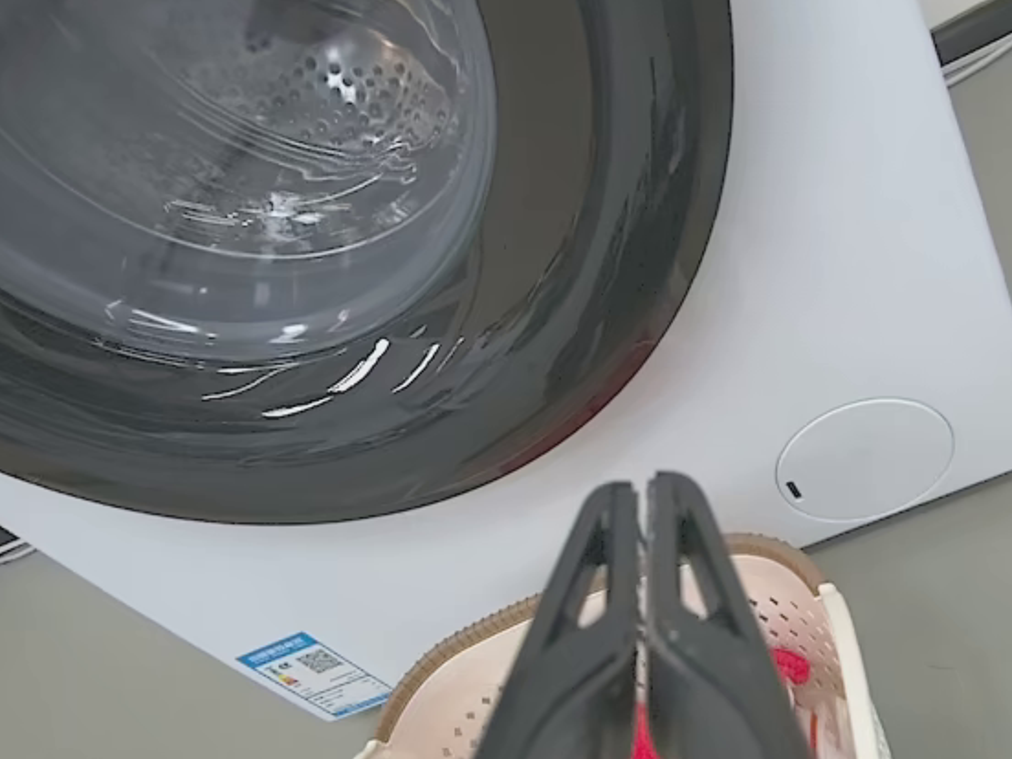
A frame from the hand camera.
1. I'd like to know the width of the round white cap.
approximately 0.119 m
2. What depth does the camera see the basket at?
approximately 0.566 m
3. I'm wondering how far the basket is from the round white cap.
approximately 0.332 m
